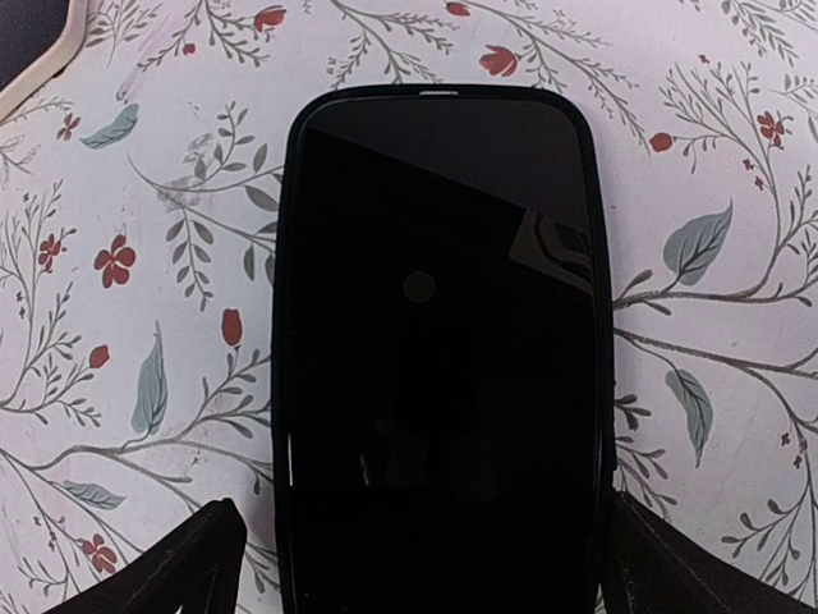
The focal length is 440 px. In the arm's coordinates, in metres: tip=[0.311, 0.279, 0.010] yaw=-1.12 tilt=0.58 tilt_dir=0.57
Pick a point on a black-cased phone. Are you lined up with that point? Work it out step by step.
Black-cased phone: at (435, 347)
Spot straight below the gripper: (417, 527)
Offset right in the picture ≈ 0.005 m
Offset up in the picture ≈ 0.043 m
Picture right, in the arm's axes = (cos(yaw), sin(yaw)) = (cos(-1.12), sin(-1.12)) = (0.436, -0.900)
Picture up, in the arm's axes = (-sin(yaw), cos(yaw)) = (0.900, 0.436)
Move = offset right × picture right + offset up × picture up = 0.005 × (0.436, -0.900) + 0.043 × (0.900, 0.436) = (0.041, 0.014) m
Target = tip + move = (0.311, 0.279) + (0.041, 0.014) = (0.352, 0.293) m
Distance to move = √(0.041² + 0.014²) = 0.043 m
Lined up (within 0.02 m)? 0.043 ≥ 0.02, so no
